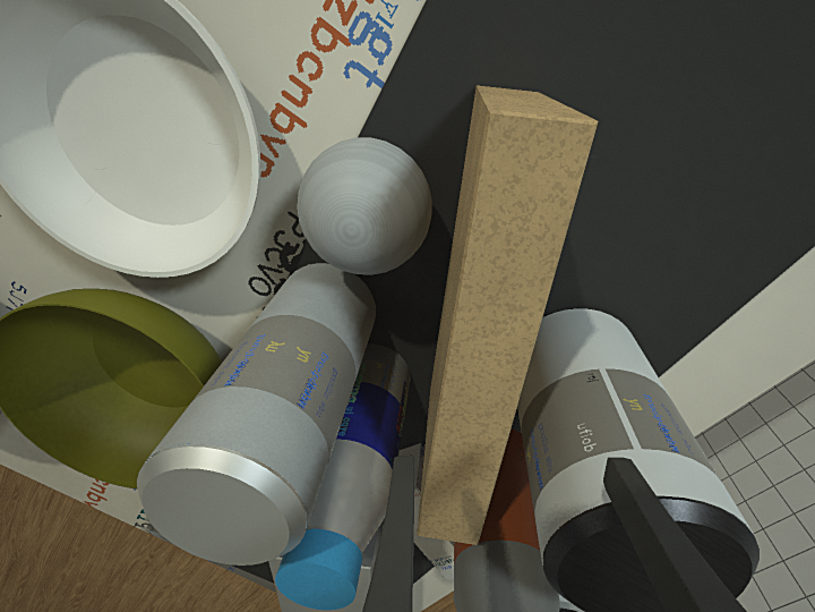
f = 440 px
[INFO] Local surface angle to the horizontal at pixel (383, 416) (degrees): 90
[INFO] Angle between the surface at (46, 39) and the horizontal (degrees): 41
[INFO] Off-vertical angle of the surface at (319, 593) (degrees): 90
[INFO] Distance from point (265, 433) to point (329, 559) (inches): 2
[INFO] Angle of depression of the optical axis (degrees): 60
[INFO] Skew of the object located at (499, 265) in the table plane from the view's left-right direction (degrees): 85
